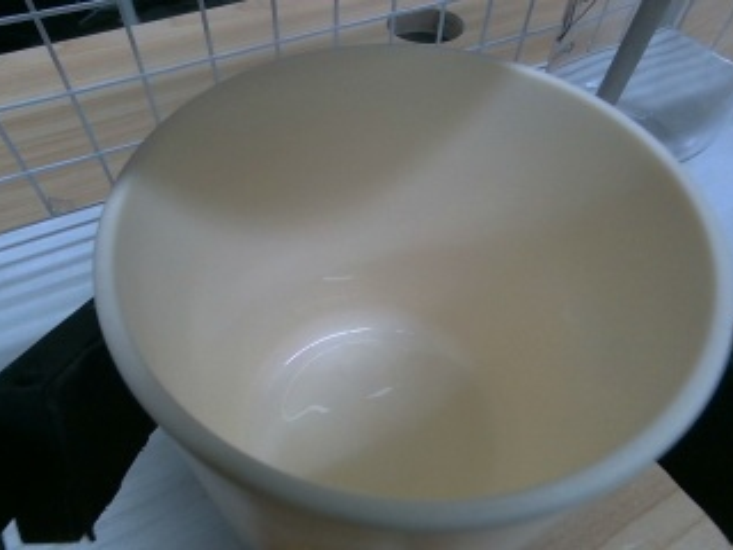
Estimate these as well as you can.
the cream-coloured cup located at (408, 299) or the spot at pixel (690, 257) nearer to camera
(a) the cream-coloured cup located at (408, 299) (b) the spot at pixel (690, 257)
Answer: (b)
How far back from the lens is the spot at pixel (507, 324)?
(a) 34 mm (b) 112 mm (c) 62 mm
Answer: (b)
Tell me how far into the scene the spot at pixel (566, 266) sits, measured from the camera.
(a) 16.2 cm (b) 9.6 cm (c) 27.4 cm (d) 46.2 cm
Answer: (b)
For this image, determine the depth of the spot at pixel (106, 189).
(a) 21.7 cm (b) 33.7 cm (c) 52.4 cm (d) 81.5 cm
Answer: (a)
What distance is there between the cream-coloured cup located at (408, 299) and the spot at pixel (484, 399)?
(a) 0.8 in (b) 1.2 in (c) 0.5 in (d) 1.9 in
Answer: (b)
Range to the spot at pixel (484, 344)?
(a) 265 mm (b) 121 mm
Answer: (b)
